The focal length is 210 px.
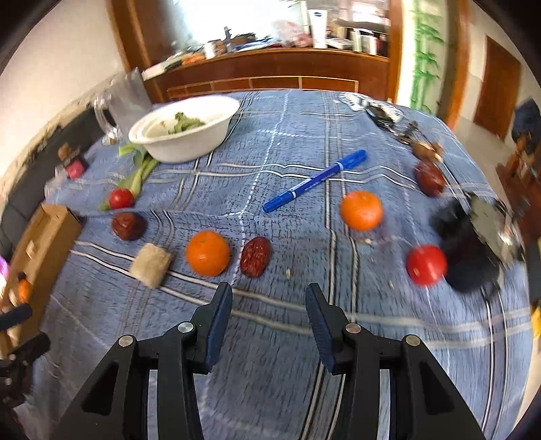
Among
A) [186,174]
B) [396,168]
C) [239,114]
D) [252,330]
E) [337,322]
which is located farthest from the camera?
[239,114]

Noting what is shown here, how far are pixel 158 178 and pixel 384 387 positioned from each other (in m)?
0.305

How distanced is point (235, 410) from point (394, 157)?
283mm

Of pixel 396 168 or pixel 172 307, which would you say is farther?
pixel 396 168

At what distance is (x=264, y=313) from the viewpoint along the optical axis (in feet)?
0.421

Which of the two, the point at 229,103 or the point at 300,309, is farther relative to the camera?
the point at 229,103

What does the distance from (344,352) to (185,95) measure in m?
1.155

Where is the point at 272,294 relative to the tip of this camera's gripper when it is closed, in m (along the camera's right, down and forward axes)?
(0.002, 0.004, 0.007)

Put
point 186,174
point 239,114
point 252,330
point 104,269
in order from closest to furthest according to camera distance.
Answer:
point 252,330, point 104,269, point 186,174, point 239,114

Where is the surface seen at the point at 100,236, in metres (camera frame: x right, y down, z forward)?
(-0.200, 0.003, 0.191)

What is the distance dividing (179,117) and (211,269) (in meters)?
0.254

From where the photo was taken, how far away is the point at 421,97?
1.714 ft

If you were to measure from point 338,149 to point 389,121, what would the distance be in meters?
0.128

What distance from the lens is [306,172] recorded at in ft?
0.666

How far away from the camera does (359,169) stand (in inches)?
7.70

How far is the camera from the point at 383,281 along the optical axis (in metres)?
0.122

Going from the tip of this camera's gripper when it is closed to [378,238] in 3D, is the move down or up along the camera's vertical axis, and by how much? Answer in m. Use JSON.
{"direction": "up", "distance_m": 0.033}

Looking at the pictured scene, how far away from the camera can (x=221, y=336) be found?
0.278 ft

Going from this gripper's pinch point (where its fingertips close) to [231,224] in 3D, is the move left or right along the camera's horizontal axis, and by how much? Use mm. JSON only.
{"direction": "left", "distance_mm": 29}

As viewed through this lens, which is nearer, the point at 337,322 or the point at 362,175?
the point at 337,322

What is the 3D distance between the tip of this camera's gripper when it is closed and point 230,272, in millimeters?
35

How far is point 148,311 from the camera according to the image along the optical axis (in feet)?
0.445

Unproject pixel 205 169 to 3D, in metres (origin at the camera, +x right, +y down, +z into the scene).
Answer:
(-0.073, -0.075, 0.227)

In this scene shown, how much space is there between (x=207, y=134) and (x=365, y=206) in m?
0.181

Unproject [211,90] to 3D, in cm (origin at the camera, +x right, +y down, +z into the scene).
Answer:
(-24.6, -63.3, 73.5)

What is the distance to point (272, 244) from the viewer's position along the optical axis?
0.504 ft

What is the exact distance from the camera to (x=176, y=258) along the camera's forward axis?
16.3 centimetres
